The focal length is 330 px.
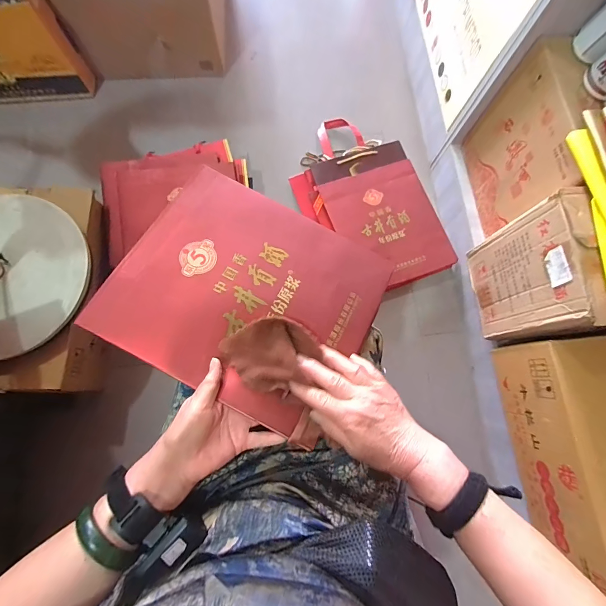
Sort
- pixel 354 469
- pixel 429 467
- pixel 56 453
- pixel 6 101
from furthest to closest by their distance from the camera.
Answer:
1. pixel 6 101
2. pixel 56 453
3. pixel 354 469
4. pixel 429 467

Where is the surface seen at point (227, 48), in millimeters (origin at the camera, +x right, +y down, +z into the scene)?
(-233, -781, 1015)

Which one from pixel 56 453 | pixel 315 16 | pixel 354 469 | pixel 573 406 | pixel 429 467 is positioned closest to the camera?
pixel 429 467

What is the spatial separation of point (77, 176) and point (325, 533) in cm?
101.1

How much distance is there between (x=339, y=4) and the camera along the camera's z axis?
110.7 cm

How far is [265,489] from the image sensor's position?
39.3cm

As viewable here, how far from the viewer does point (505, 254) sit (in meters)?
0.661

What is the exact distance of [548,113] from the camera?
1.975 ft

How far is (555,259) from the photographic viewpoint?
1.789 ft

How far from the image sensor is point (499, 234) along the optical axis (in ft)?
2.257

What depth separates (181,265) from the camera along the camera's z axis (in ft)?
1.386

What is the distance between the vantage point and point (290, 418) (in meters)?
0.398

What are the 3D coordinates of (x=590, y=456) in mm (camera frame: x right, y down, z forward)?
(455, 242, 535)

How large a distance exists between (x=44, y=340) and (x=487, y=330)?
34.97 inches

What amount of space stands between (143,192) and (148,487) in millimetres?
641

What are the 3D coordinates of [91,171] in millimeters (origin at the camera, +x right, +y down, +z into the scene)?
(-574, -358, 901)

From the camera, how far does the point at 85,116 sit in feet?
3.048

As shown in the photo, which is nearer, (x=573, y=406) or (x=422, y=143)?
(x=573, y=406)

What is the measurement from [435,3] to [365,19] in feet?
1.065

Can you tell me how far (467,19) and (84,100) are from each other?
1.000m

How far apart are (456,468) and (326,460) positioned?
145 millimetres

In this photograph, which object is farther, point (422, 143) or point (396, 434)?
point (422, 143)

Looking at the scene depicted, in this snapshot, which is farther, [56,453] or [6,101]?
[6,101]
